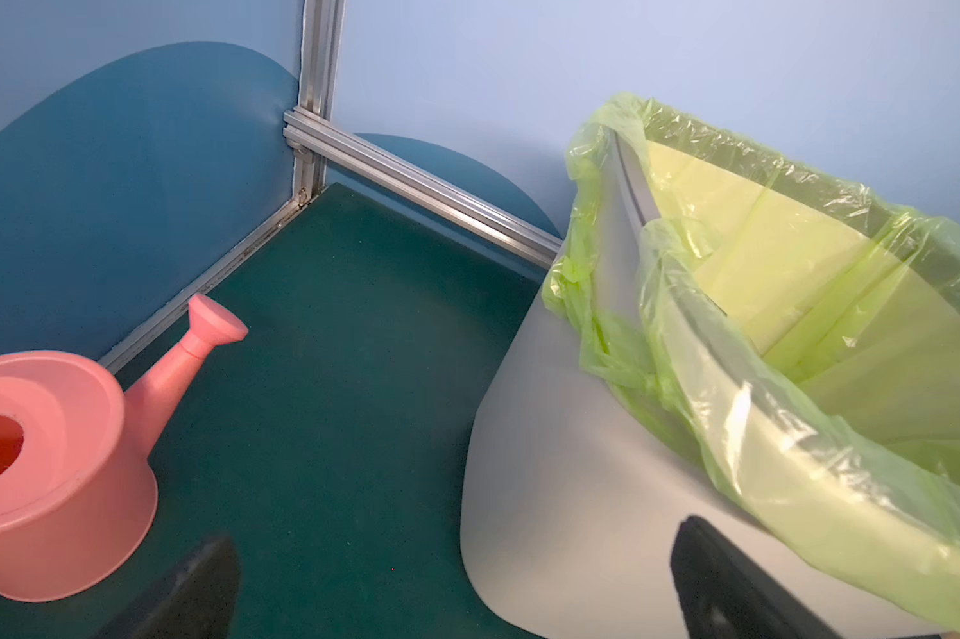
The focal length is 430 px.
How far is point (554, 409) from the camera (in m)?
0.217
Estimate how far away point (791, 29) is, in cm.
37.0
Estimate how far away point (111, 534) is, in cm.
25.5
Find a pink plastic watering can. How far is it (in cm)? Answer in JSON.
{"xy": [9, 473], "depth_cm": 20.2}
